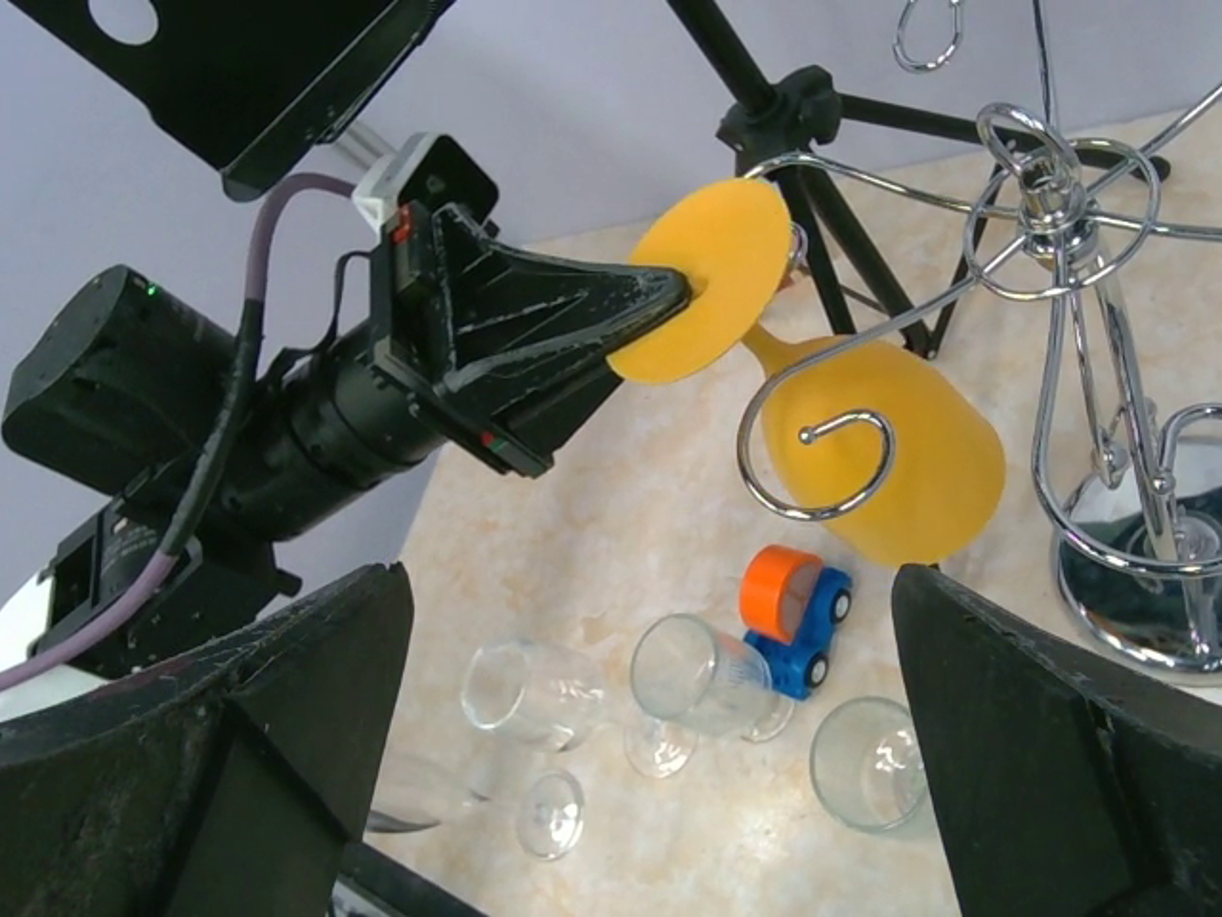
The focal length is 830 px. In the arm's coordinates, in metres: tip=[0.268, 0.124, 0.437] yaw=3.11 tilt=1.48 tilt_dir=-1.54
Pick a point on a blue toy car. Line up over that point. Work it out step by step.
Blue toy car: pixel (793, 591)
Spot straight below the gripper: (1099, 862)
Gap right in the picture ~ -0.134 m
Gap up in the picture ~ 0.171 m
Picture right, in the arm's axes = (cos(yaw), sin(yaw)) = (cos(3.11), sin(3.11)) = (-1.000, 0.032)
Picture up, in the arm's axes = (-sin(yaw), cos(yaw)) = (-0.032, -1.000)
Move = gap right * picture right + gap up * picture up = -0.134 * (-1.000, 0.032) + 0.171 * (-0.032, -1.000) = (0.129, -0.175) m
Goal = tip + move = (0.268, 0.124) + (0.129, -0.175) = (0.397, -0.051) m
Length of the move = sqrt(0.129**2 + (-0.175)**2) = 0.217 m
Lined up before the move (within 0.02 m)? 0.217 >= 0.02, so no
